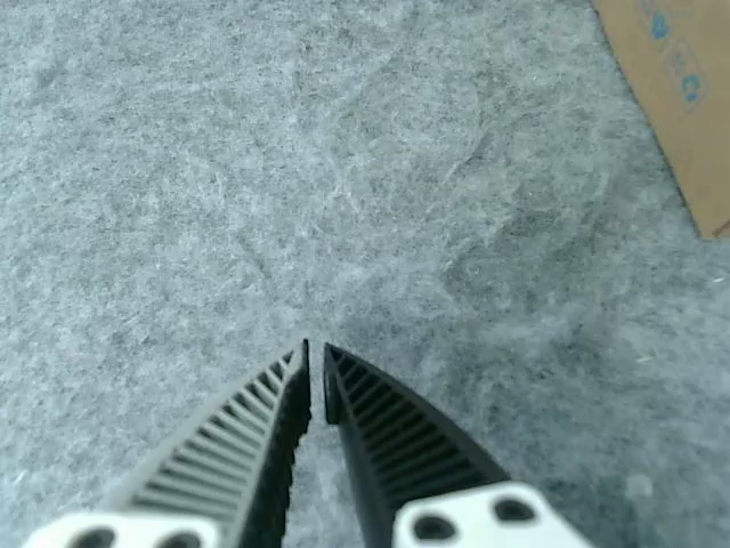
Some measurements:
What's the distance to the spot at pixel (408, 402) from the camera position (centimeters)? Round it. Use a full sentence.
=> In this image, the depth of the spot at pixel (408, 402) is roughly 10 centimeters.
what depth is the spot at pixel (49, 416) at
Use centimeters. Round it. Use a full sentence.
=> The distance between the lens and the spot at pixel (49, 416) is 17 centimeters.
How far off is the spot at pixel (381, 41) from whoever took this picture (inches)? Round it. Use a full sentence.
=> The camera sees the spot at pixel (381, 41) at a depth of 8 inches.
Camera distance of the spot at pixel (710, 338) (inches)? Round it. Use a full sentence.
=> The estimated depth of the spot at pixel (710, 338) from the camera is 6 inches.
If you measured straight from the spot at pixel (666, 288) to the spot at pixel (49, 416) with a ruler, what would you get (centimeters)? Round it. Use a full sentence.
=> Measured in 3D, the distance from the spot at pixel (666, 288) to the spot at pixel (49, 416) is 20 centimeters.
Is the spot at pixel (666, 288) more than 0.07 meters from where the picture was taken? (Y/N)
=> Y
